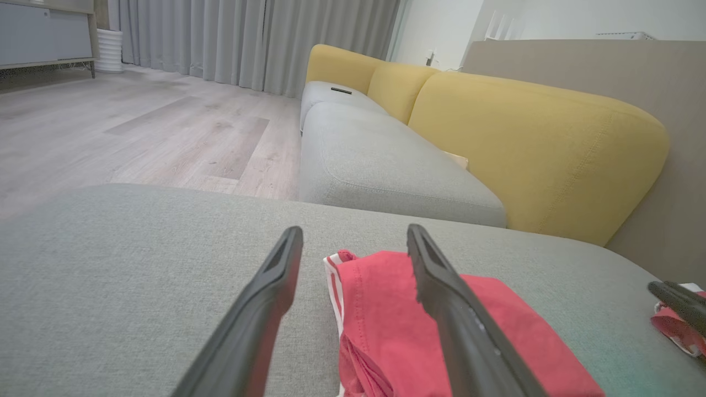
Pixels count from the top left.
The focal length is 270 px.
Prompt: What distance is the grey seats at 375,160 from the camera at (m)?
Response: 0.737 meters

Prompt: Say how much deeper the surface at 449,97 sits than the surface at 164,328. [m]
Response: 1.051 meters

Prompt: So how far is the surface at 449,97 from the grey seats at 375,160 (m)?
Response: 0.750 meters

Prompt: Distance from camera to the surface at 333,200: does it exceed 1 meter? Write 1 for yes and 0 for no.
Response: 0

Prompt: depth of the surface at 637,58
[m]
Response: 0.778 meters

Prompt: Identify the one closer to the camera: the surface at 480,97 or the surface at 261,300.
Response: the surface at 261,300

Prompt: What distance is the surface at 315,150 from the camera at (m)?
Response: 0.836 meters

